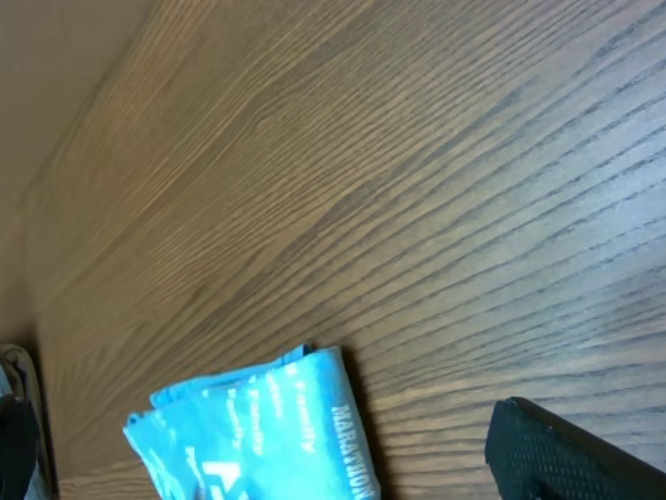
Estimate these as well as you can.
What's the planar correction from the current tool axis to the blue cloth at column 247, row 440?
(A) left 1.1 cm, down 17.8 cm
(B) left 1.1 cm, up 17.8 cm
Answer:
A
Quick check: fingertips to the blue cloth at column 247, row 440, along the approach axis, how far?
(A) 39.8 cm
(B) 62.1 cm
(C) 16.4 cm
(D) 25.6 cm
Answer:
C
